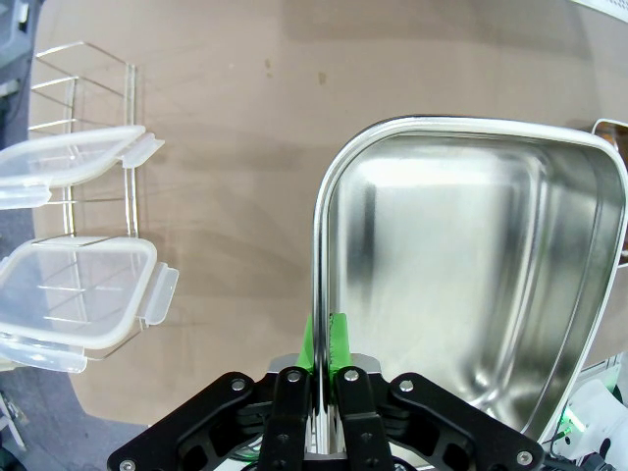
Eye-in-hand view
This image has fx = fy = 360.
[request] Looking at this photo, is the spot at column 14, row 159 farther from the camera than the spot at column 63, row 231?
[reply] no
[request] Does the spot at column 67, row 408 sit beyond the 60 cm mark from the camera?
[reply] yes
[request] The spot at column 105, row 116 is how far from the camera, in centimetres?
[reply] 34.1
